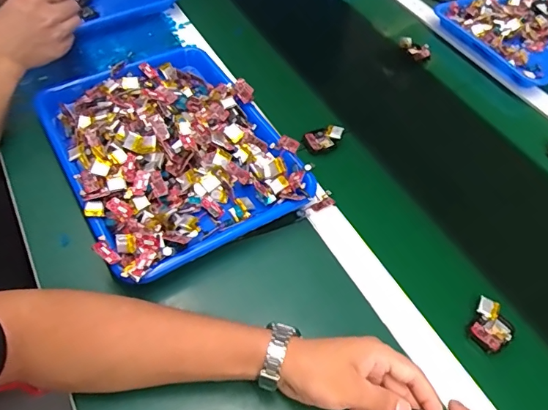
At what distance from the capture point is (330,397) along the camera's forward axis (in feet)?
1.17

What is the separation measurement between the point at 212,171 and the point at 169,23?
1.191 ft

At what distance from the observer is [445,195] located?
132.0cm

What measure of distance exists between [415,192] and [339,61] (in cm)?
46.2

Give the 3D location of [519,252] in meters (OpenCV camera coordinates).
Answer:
(0.679, 0.131, 1.239)

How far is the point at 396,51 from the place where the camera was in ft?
4.08

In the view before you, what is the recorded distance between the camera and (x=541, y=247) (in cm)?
121.1

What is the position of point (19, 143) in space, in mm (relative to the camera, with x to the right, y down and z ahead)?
(-341, -83, 600)

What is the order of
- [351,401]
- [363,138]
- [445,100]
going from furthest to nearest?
[363,138]
[445,100]
[351,401]

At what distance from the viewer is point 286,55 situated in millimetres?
1286

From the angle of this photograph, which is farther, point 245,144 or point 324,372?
point 245,144

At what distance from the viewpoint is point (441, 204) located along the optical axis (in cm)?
132.8

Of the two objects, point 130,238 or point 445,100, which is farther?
point 445,100

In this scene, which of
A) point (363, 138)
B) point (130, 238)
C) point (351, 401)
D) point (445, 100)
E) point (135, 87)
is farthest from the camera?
point (363, 138)

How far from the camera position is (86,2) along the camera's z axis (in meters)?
0.77

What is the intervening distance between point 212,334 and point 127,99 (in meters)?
0.35

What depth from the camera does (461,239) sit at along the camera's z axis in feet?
4.42

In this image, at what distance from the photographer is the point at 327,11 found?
3.899ft

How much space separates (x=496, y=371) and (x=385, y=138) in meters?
1.01

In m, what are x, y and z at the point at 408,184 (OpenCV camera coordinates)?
(0.411, -0.064, 1.367)

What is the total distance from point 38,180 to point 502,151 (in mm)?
1126

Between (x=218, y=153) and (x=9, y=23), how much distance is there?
0.28 m
